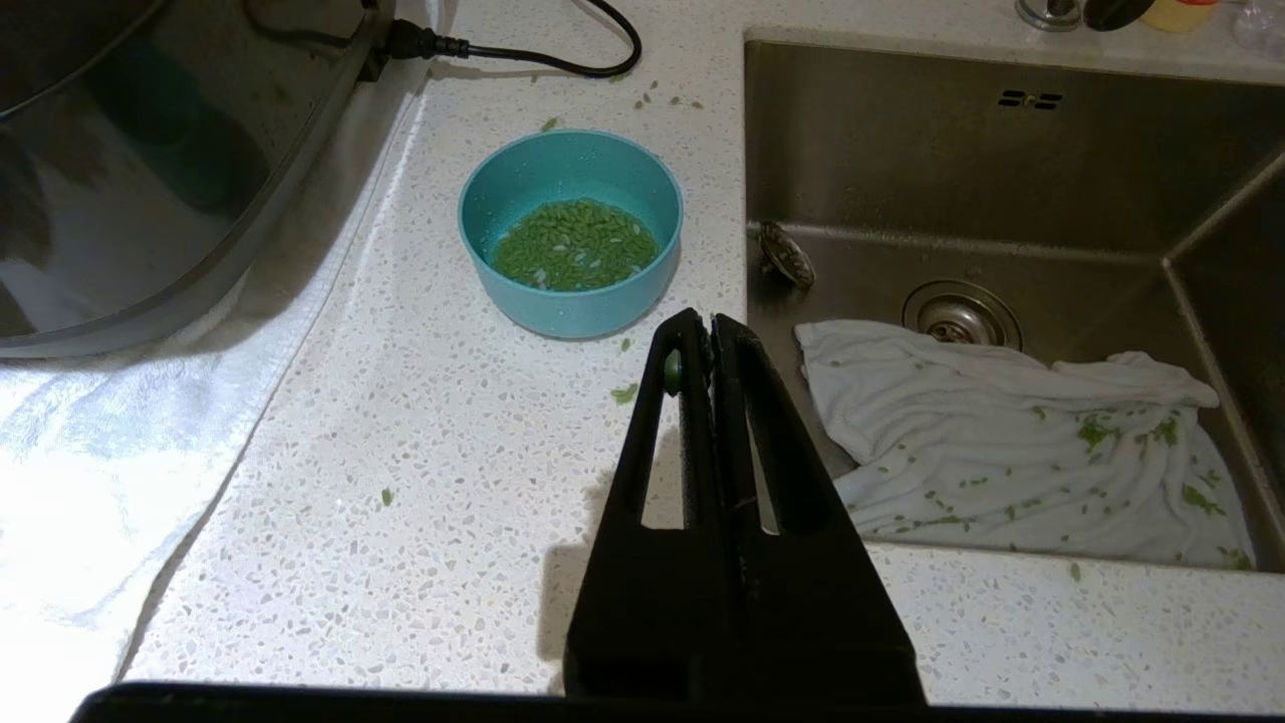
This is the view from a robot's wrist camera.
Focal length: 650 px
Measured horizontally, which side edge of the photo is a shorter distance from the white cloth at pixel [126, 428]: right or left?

Left

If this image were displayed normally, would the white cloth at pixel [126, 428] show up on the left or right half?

Left

